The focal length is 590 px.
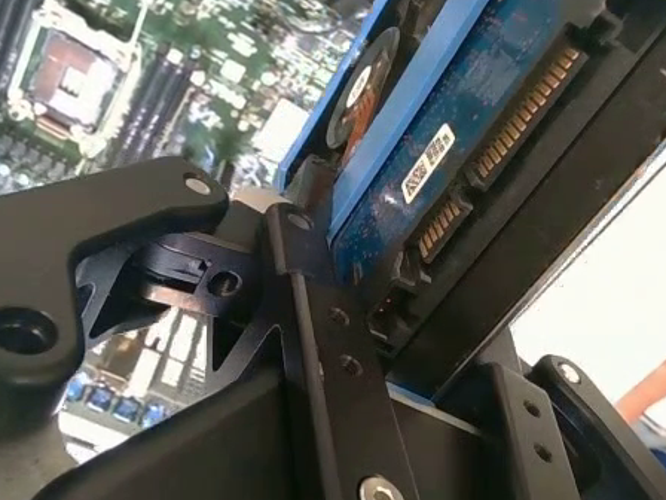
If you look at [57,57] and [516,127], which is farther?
[57,57]

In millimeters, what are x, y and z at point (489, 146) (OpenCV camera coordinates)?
(26, -17, 95)

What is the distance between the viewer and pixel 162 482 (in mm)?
62

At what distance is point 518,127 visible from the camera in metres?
0.09

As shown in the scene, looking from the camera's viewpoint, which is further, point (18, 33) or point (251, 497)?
point (18, 33)

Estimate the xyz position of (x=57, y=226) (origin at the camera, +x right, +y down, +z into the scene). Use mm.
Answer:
(-37, -3, 80)

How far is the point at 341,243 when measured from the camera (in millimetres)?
124

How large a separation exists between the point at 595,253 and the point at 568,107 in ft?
1.62

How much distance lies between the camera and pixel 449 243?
9.9 cm

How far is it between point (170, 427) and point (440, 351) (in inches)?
2.05

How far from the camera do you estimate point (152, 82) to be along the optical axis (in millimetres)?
434

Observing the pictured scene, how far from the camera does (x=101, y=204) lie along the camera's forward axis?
0.287 ft

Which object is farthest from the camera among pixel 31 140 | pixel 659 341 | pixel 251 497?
pixel 659 341

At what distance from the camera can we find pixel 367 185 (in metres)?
0.12

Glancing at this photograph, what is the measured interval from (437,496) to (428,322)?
0.03 m

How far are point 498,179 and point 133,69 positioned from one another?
397 mm

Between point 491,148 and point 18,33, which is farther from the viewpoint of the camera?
point 18,33

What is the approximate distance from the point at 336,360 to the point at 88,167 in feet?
1.45

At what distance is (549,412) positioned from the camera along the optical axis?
9.5 cm

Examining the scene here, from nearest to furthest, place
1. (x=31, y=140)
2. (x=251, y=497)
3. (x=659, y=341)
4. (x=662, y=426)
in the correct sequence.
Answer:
(x=251, y=497) → (x=31, y=140) → (x=659, y=341) → (x=662, y=426)

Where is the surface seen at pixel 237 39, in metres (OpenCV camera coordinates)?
(-0.069, -0.151, 0.420)

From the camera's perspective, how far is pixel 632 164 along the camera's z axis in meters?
0.08
